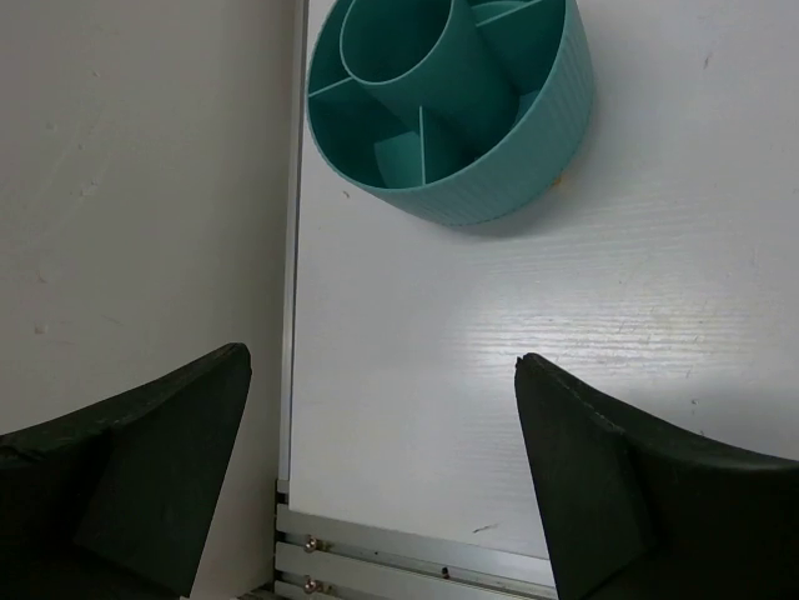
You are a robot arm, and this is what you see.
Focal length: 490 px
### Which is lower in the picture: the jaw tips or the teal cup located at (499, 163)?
In the picture, the jaw tips appear lower than the teal cup located at (499, 163).

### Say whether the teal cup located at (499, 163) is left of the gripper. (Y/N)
N.

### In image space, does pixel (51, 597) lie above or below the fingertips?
Pixel (51, 597) appears below the fingertips in the image.

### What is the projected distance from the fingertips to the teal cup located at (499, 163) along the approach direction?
4.4 inches along the approach axis.

